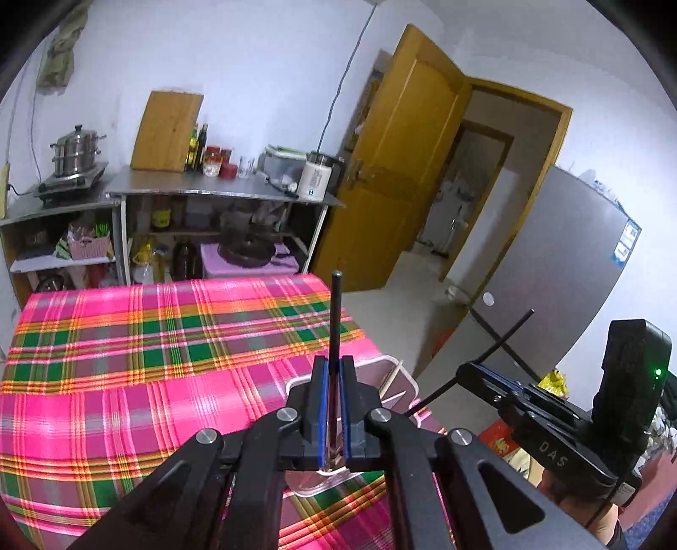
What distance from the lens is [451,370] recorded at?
1.18m

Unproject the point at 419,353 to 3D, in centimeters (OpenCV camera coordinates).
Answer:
(58.8, 40.7, 173.9)

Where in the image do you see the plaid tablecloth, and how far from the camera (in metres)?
(126,360), 0.301 metres

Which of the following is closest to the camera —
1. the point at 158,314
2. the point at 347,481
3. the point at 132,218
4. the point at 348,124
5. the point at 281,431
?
the point at 281,431

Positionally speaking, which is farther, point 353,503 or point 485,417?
point 485,417

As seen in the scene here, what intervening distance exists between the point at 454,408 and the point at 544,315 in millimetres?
702

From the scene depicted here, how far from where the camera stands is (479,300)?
1.06m

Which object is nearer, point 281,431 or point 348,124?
point 281,431

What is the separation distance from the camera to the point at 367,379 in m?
0.32

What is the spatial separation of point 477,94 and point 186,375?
3.78 metres

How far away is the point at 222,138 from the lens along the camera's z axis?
3.843 ft

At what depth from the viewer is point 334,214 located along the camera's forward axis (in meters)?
1.49

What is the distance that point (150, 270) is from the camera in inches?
45.41

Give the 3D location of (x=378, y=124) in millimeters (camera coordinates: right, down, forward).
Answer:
(244, -971, 1223)

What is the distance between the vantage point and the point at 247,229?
144.2 centimetres

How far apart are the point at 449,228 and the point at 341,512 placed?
4.20 m

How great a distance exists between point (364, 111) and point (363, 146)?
0.33 metres

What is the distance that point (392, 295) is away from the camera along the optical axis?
7.544ft
